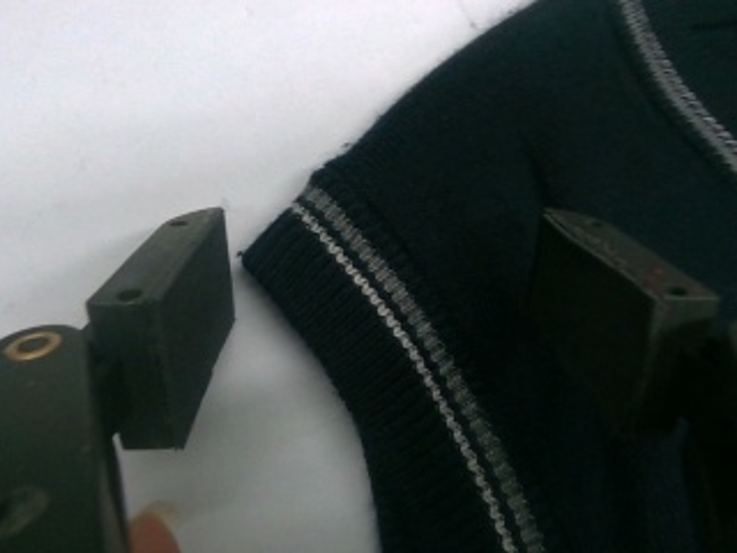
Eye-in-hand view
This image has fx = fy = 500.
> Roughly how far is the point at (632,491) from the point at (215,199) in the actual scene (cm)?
10.3 cm
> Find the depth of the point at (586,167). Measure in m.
0.128 m
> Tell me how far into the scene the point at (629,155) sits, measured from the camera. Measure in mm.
133 mm
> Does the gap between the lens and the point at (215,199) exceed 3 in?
yes
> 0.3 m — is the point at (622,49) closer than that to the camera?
yes
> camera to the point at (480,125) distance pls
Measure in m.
0.121 m
